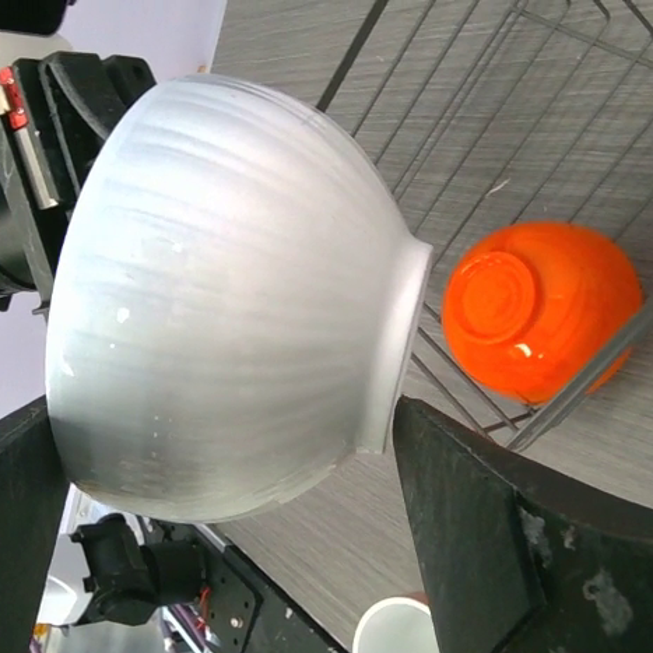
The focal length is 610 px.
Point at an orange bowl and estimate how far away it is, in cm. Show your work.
Location: (544, 287)
Edge pixels: (464, 369), (600, 234)
Apparent size = sqrt((600 - 464)**2 + (369 - 234)**2) = 192 px
Real size ~ 10.3 cm
Distance from the camera = focal length * real size / apparent size = 610 * 10.3 / 192 = 32.7 cm
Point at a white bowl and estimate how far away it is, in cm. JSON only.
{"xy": [244, 269], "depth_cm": 11.4}
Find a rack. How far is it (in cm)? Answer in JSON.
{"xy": [614, 115], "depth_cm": 36.9}
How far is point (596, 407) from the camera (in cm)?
36.0
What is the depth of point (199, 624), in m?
0.63
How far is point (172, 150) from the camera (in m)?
0.12
